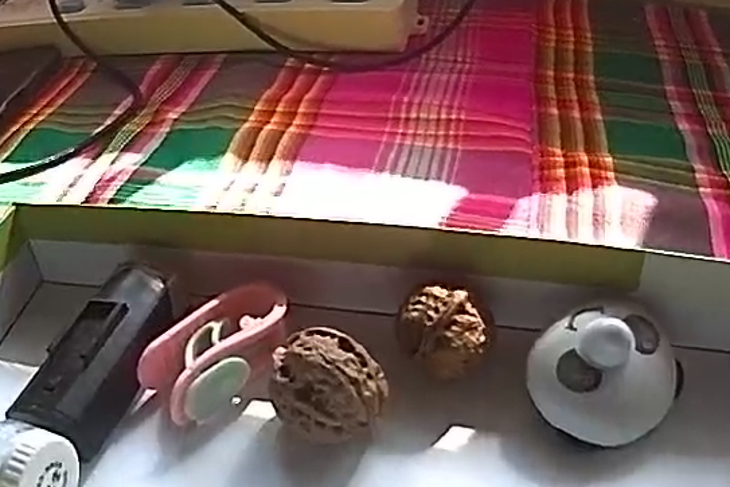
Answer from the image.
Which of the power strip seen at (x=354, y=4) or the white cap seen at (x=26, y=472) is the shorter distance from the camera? white cap
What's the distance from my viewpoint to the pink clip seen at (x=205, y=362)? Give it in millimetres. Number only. 230
